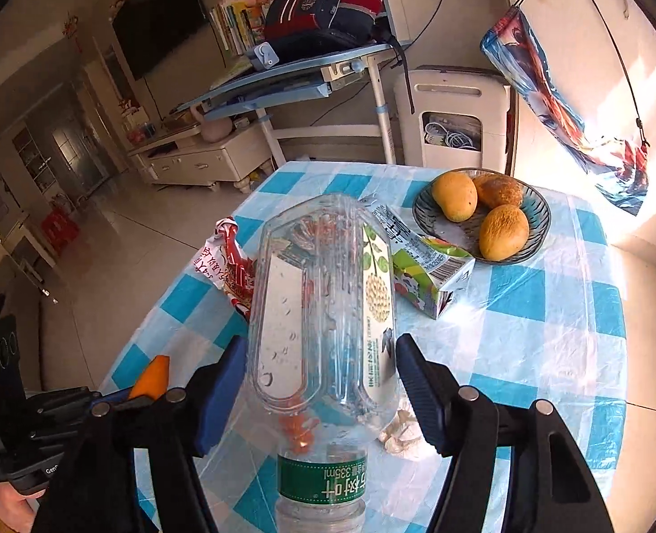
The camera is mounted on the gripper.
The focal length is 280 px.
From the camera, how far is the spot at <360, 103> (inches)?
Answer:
41.3 in
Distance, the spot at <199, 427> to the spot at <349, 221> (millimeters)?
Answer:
96 mm
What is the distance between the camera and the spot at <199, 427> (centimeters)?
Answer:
5.7 cm
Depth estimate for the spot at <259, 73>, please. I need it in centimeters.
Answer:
63.8 cm
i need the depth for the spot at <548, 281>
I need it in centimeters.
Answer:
18.3 cm
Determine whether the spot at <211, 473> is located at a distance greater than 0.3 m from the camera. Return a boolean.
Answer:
False
